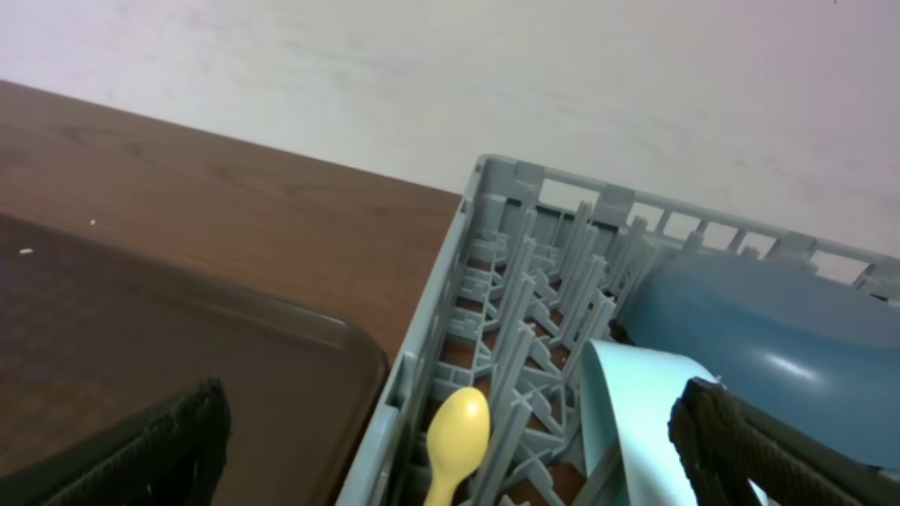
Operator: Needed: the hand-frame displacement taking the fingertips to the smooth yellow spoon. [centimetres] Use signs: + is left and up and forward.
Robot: [-0.7, -11.5, 11.2]
